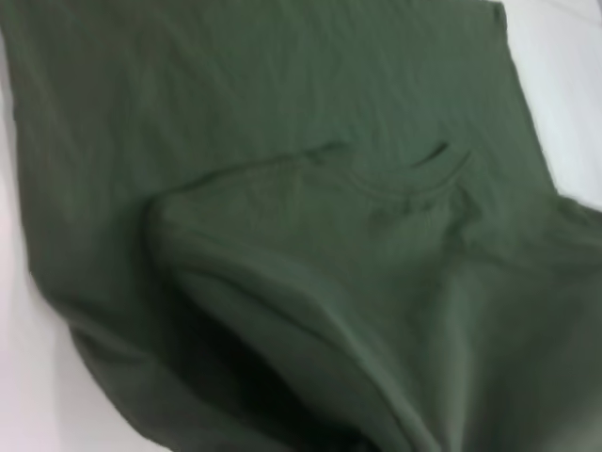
Operator: What distance separates the spot at pixel 169,132 from the camera? In centimeters, please. Use a full sentence.
Robot: The spot at pixel 169,132 is at a depth of 29.7cm.
Operator: How far off is the spot at pixel 166,395 from the spot at pixel 128,14? In centimeters, please. Use a full sentence.
Robot: Going straight from the spot at pixel 128,14 to the spot at pixel 166,395 covers 19.2cm.
Operator: camera to the spot at pixel 109,32 distance pls
In centimeters, please. Use a full sentence.
Robot: In this image, the depth of the spot at pixel 109,32 is roughly 29.0cm.
Operator: Say the depth of the spot at pixel 303,260. In centimeters, please. Use a full sentence.
Robot: The distance between the lens and the spot at pixel 303,260 is 32.9cm.
Operator: Let me know the depth of the spot at pixel 128,14. In centimeters, please. Use a full sentence.
Robot: The spot at pixel 128,14 lies at roughly 29.9cm from the camera.
Operator: The spot at pixel 532,196 and the spot at pixel 317,121: which of them is farther from the lens? Use a full sentence.
Robot: Measured from the camera, the farther of the spot at pixel 532,196 and the spot at pixel 317,121 is the spot at pixel 532,196.
Operator: Distance between the spot at pixel 317,121 and the spot at pixel 169,132 please
In centimeters, please. Use a full sentence.
Robot: The Euclidean distance from the spot at pixel 317,121 to the spot at pixel 169,132 measures 11.6cm.
